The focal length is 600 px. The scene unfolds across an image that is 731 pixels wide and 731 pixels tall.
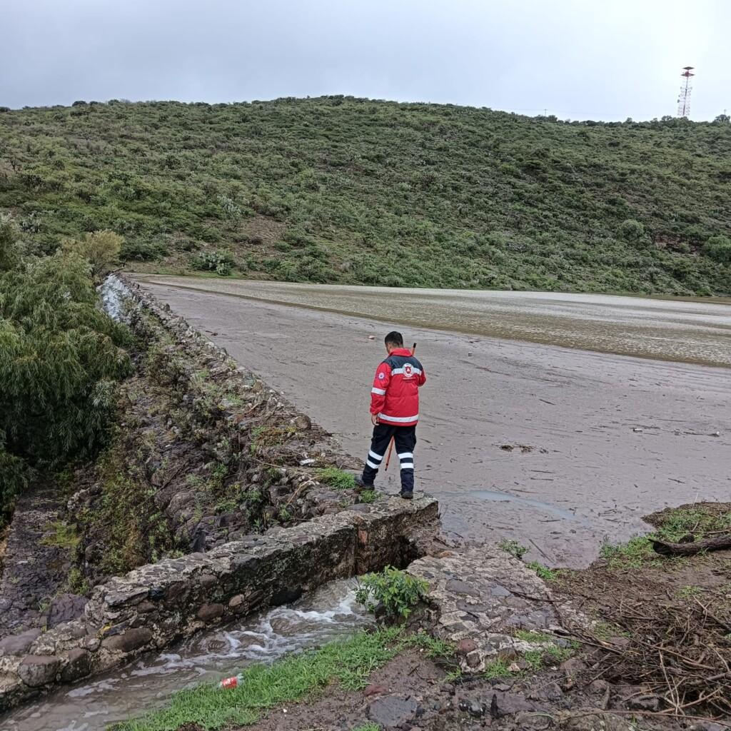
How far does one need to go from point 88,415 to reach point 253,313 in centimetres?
1287

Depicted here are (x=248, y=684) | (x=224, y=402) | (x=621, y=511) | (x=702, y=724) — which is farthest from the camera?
(x=224, y=402)

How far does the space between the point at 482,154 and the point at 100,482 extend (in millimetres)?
75693

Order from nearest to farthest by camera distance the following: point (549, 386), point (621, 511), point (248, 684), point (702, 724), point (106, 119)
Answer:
point (702, 724)
point (248, 684)
point (621, 511)
point (549, 386)
point (106, 119)

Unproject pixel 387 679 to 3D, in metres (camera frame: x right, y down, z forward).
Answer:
(0.15, 2.14, 4.08)

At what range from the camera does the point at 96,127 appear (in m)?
66.1

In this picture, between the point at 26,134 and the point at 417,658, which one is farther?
the point at 26,134

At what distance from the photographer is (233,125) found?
76375 mm

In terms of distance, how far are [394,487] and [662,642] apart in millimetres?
4269

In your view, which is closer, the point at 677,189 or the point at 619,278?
the point at 619,278

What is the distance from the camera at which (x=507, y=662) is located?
4.05 meters

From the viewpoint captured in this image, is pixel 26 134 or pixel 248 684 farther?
pixel 26 134

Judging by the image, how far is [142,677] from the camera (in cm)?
441

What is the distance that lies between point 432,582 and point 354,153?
72389 mm

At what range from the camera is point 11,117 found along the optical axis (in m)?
67.6

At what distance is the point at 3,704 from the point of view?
393 cm

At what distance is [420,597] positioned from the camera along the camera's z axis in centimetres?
488

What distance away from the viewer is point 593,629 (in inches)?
174

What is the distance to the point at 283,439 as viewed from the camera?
849cm

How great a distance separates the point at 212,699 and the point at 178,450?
21.9ft

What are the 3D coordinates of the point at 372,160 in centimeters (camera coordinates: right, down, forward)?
(81, -2461, 7181)

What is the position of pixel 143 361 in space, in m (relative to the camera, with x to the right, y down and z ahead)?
(-5.77, -0.10, 15.53)

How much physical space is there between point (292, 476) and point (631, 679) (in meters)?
4.47
